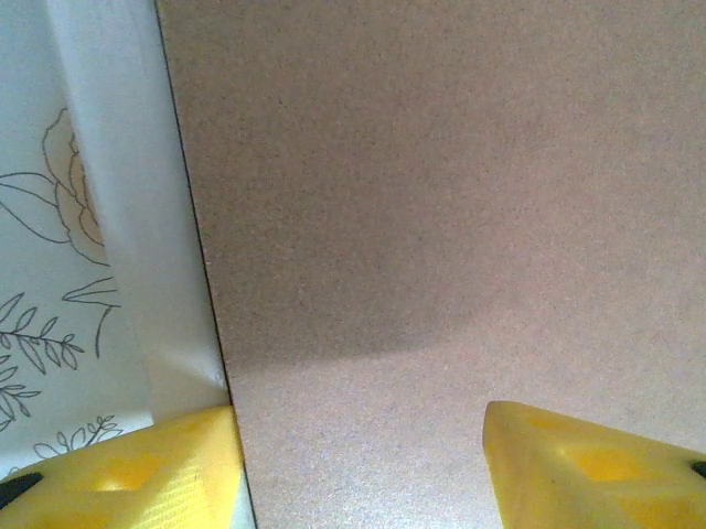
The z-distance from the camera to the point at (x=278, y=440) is 0.10 m.
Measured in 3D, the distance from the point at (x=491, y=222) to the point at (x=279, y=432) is 0.07 m.
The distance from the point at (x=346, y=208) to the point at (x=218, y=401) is 0.05 m.
